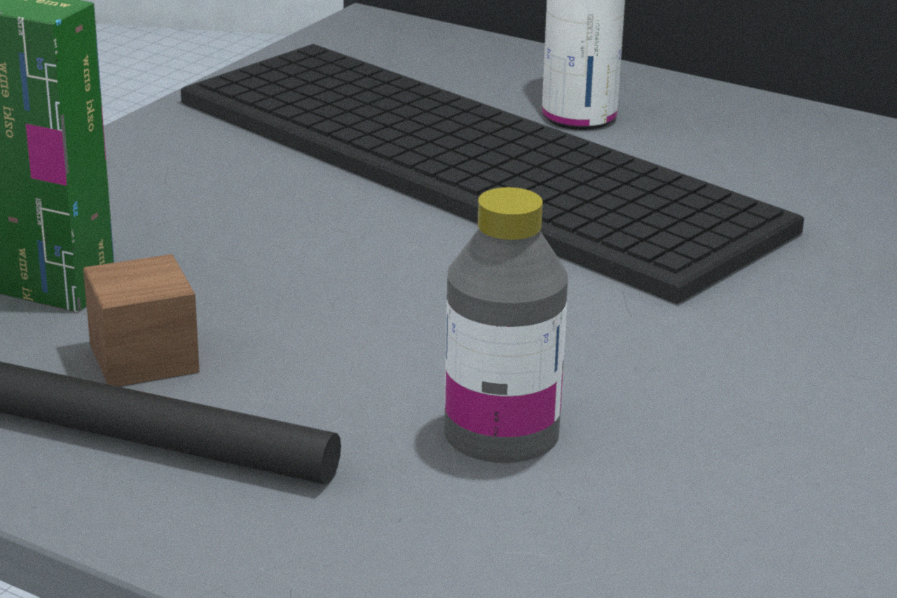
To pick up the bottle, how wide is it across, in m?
About 0.056 meters.
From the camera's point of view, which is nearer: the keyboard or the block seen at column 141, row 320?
It looks like the block is nearer.
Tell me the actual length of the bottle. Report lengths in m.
It's about 0.134 meters long.
